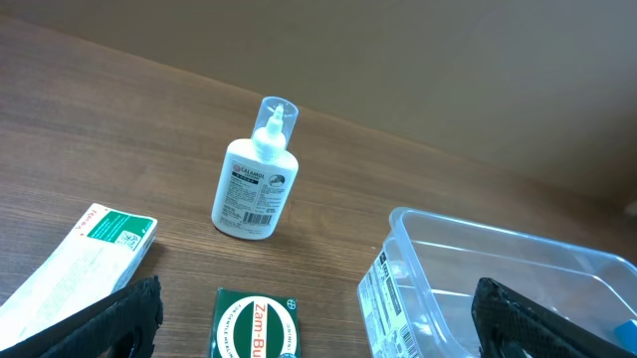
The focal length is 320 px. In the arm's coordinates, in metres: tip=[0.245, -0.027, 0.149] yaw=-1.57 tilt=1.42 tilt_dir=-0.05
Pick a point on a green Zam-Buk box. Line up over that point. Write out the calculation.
Green Zam-Buk box: at (255, 327)
Going straight down, the gripper lands: below the image
Offset right in the image ≈ 0.005 m
Offset up in the image ≈ 0.064 m
Image right, in the arm's axes = (cos(yaw), sin(yaw)) = (cos(-1.57), sin(-1.57)) = (0.001, -1.000)
Image up, in the arm's axes = (-sin(yaw), cos(yaw)) = (1.000, 0.001)
Move = offset right × image right + offset up × image up = 0.005 × (0.001, -1.000) + 0.064 × (1.000, 0.001) = (0.064, -0.005) m
New position = tip + move = (0.245, -0.027) + (0.064, -0.005) = (0.309, -0.032) m
Distance to move = √(0.064² + (-0.005)²) = 0.064 m
Lined up to begin with (within 0.02 m)? 0.064 ≥ 0.02, so no
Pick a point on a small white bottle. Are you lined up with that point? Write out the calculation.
Small white bottle: at (260, 169)
Going straight down, the gripper lands: below the image
Offset right in the image ≈ -0.024 m
Offset up in the image ≈ 0.162 m
Image right, in the arm's axes = (cos(yaw), sin(yaw)) = (cos(-1.57), sin(-1.57)) = (0.001, -1.000)
Image up, in the arm's axes = (-sin(yaw), cos(yaw)) = (1.000, 0.001)
Move = offset right × image right + offset up × image up = -0.024 × (0.001, -1.000) + 0.162 × (1.000, 0.001) = (0.162, 0.024) m
New position = tip + move = (0.245, -0.027) + (0.162, 0.024) = (0.407, -0.003) m
Distance to move = √(0.162² + 0.024²) = 0.164 m
Lined up (within 0.02 m)? 0.164 ≥ 0.02, so no
